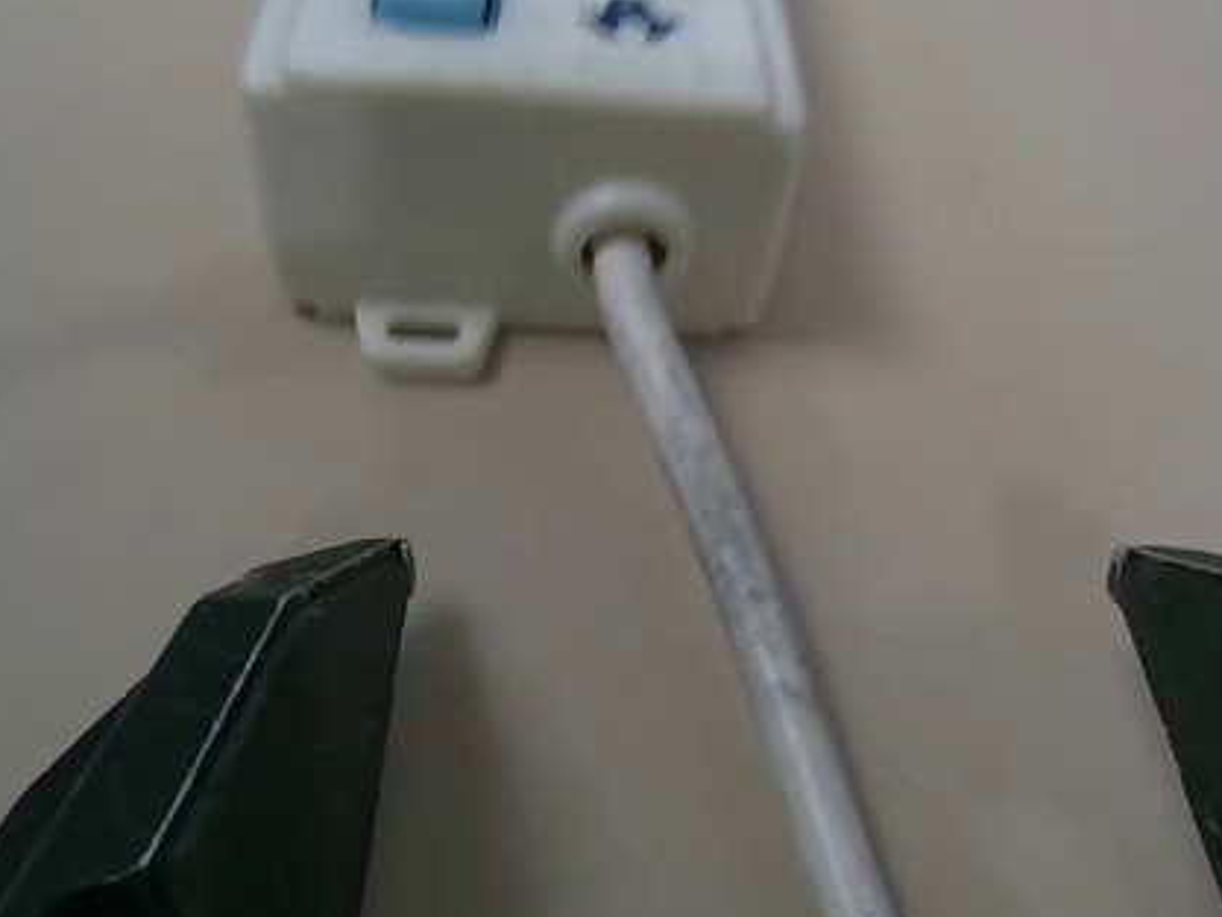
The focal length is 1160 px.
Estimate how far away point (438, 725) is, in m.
0.114
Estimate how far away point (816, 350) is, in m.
0.152
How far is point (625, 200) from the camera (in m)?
0.128
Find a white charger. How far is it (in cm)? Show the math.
Location: (523, 51)
Edge pixels: (247, 67), (792, 67)
Size in the image = 792 - 247 = 545 px
Actual size ≈ 5.9 cm
Distance from the camera = focal length × actual size / size in the image = 1160 × 5.9 / 545 = 12.6 cm
